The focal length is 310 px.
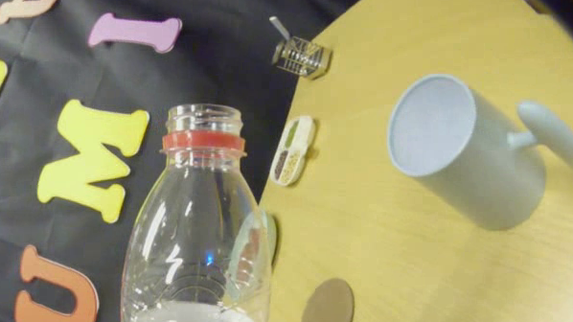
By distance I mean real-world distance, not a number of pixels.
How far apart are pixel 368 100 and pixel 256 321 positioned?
46.9cm

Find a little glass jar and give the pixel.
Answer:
(299, 58)

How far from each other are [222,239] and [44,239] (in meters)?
0.932

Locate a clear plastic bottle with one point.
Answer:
[193, 272]

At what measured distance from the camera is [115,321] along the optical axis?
689 millimetres

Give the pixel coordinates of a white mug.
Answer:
(464, 149)

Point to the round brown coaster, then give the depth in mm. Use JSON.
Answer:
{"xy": [329, 317], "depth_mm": 355}

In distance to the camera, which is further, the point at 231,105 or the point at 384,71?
the point at 231,105

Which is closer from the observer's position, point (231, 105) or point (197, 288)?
point (197, 288)

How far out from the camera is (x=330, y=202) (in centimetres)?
49.1

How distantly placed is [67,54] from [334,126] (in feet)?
2.878

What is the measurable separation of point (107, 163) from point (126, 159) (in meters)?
0.056

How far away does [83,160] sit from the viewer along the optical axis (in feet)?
2.527

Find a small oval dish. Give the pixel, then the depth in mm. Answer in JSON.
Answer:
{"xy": [291, 149], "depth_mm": 682}

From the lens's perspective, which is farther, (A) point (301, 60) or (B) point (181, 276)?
(A) point (301, 60)

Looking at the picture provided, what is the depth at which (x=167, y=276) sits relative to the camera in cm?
8.8

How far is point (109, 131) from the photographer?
802 millimetres

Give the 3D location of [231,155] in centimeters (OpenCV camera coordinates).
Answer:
(-2.0, -0.2, 11.3)

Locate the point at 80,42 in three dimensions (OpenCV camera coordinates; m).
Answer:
(-0.611, -0.517, 0.829)

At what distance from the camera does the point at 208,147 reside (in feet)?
0.356

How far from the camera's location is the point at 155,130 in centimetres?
83.0

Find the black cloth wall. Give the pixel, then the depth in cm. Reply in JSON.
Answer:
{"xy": [23, 206], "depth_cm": 70.2}

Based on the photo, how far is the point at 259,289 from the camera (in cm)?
10.0
